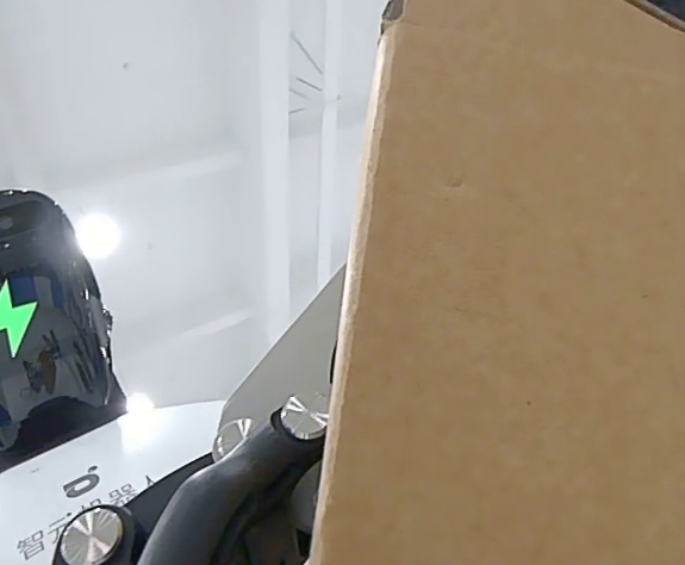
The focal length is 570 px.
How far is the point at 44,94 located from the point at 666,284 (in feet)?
12.260

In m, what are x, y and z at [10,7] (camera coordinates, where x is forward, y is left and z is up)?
(2.963, 1.781, 1.424)

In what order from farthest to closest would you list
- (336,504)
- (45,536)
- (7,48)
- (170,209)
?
1. (170,209)
2. (7,48)
3. (45,536)
4. (336,504)

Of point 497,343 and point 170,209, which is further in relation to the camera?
point 170,209

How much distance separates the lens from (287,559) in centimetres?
8.2

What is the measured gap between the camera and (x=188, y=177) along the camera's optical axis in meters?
3.783

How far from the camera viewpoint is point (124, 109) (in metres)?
3.430

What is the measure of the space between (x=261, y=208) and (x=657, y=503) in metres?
3.996

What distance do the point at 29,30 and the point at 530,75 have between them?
367.9 cm

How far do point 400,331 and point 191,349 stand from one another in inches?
173.73

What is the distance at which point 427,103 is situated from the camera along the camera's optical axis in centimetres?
8.1

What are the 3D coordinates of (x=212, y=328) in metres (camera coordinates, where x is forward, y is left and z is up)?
(4.280, 1.045, -0.367)

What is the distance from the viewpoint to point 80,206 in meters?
3.533

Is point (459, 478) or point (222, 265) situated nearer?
point (459, 478)

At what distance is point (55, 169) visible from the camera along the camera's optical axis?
11.116 feet

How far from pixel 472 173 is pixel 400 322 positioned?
0.078ft

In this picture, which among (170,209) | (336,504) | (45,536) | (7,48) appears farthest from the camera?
(170,209)

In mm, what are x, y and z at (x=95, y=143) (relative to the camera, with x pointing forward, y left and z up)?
(3434, 1532, 804)

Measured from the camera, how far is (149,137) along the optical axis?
356.5 cm

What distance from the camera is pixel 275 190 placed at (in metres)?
3.904

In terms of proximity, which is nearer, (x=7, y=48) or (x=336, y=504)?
(x=336, y=504)

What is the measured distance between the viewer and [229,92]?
3.675 meters

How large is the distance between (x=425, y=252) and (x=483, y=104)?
2.5 centimetres
